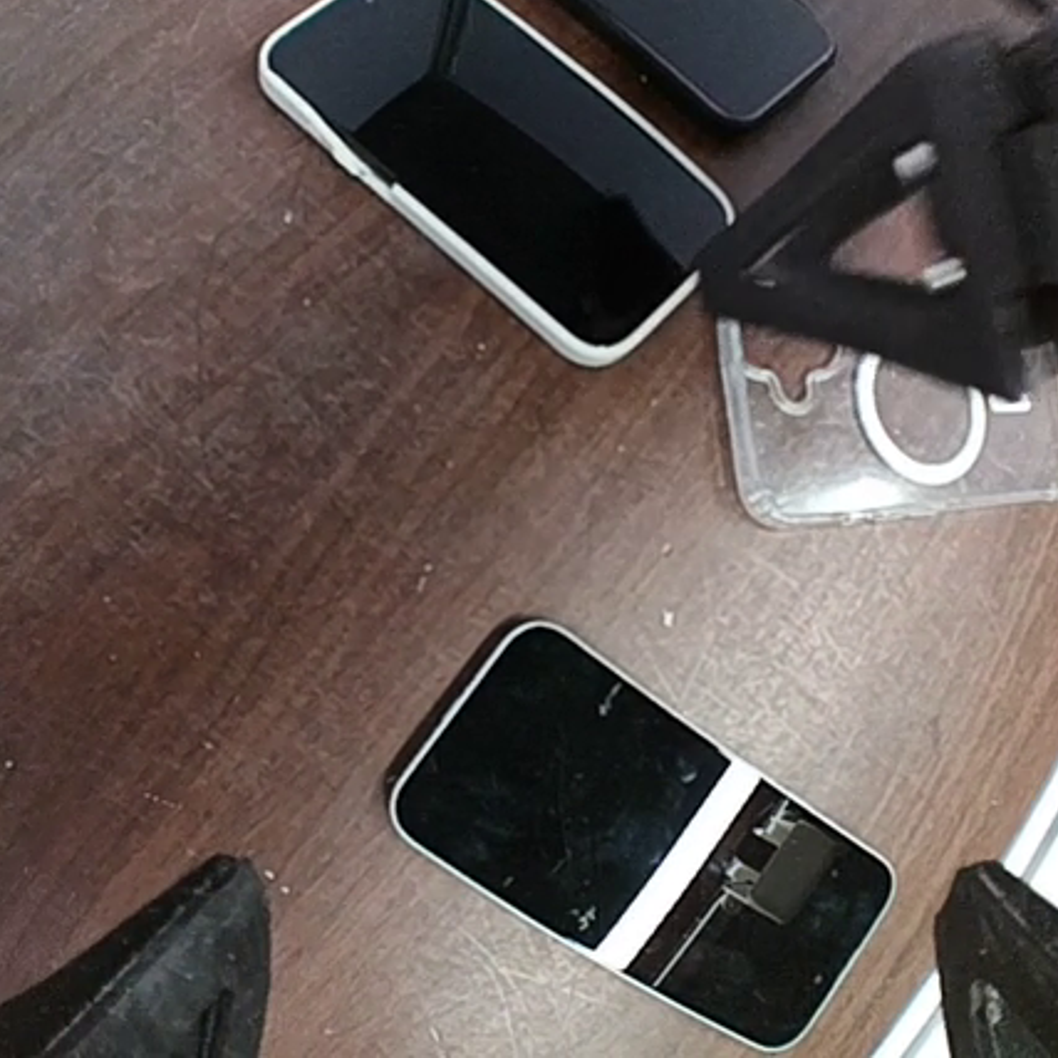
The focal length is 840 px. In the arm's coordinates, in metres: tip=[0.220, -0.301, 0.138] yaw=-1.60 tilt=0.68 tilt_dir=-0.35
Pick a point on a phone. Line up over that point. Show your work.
Phone: pixel (566, 796)
Spot straight below the gripper: (491, 786)
Offset right in the picture: about 0.020 m
Offset up in the picture: about -0.003 m
Picture right, in the arm's axes = (cos(yaw), sin(yaw)) = (cos(-1.60), sin(-1.60)) = (-0.029, -1.000)
Picture up, in the arm's axes = (-sin(yaw), cos(yaw)) = (1.000, -0.029)
Move = offset right * picture right + offset up * picture up = 0.020 * (-0.029, -1.000) + (-0.003) * (1.000, -0.029) = (-0.004, -0.020) m
Goal = tip + move = (0.220, -0.301) + (-0.004, -0.020) = (0.216, -0.321) m
Distance to move = sqrt((-0.004)^2 + (-0.020)^2) = 0.02040 m
Lined up before the move (within 0.02 m)? 0.02040 >= 0.02, so no
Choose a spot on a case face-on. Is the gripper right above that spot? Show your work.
Case face-on: pixel (841, 437)
Spot straight below the gripper: (491, 786)
Offset right in the picture: about 0.110 m
Offset up in the picture: about 0.103 m
Picture right, in the arm's axes = (cos(yaw), sin(yaw)) = (cos(-1.60), sin(-1.60)) = (-0.029, -1.000)
Picture up, in the arm's axes = (-sin(yaw), cos(yaw)) = (1.000, -0.029)
Move = offset right * picture right + offset up * picture up = 0.110 * (-0.029, -1.000) + 0.103 * (1.000, -0.029) = (0.100, -0.113) m
Goal = tip + move = (0.220, -0.301) + (0.100, -0.113) = (0.320, -0.414) m
Distance to move = sqrt(0.100^2 + (-0.113)^2) = 0.151 m
Lined up (within 0.02 m)? 0.151 >= 0.02, so no
